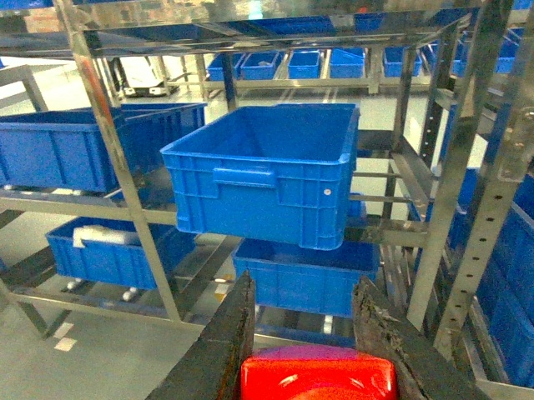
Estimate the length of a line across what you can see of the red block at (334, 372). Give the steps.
Real size ≈ 3.5 cm
Opposite edges: (240, 372), (395, 372)
Size in the image = 395 − 240 = 155 px
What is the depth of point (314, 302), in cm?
100.4
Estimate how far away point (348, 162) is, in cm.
51.6
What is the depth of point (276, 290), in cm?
101.7
